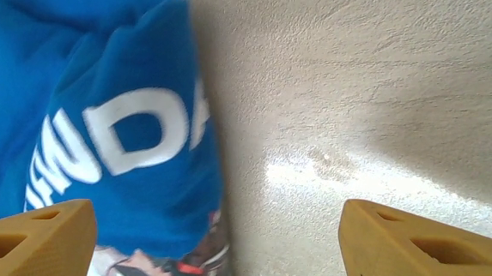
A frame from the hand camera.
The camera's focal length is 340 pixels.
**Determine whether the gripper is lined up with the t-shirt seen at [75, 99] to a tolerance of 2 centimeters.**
No

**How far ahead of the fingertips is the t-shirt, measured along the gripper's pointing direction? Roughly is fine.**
3 centimeters

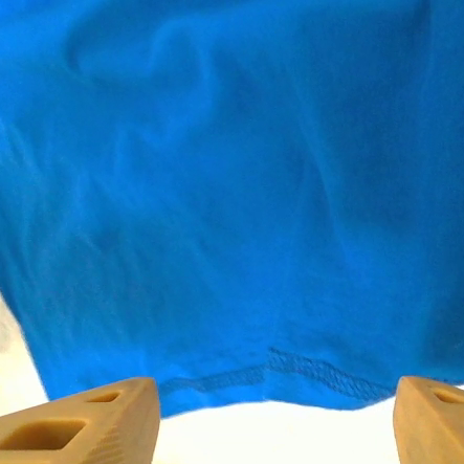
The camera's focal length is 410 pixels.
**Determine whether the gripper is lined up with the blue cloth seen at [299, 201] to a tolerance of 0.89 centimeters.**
No

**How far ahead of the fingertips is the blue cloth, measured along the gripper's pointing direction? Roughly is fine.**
8 centimeters

